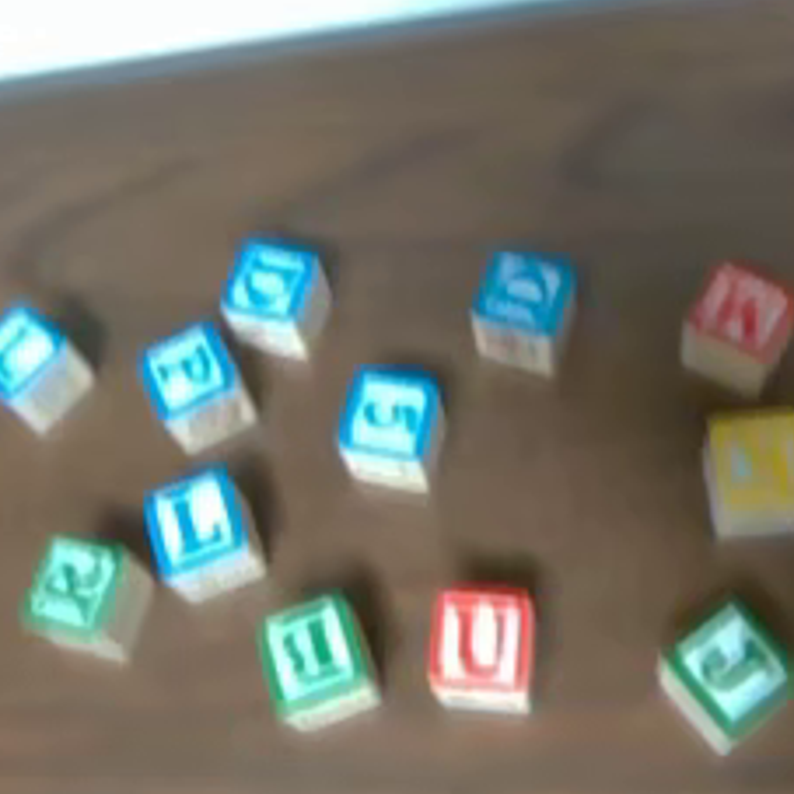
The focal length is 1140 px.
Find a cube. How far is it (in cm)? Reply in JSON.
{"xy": [323, 687], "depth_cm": 35.3}
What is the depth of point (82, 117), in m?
0.518
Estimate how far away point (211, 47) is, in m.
0.529
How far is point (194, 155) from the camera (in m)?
0.499
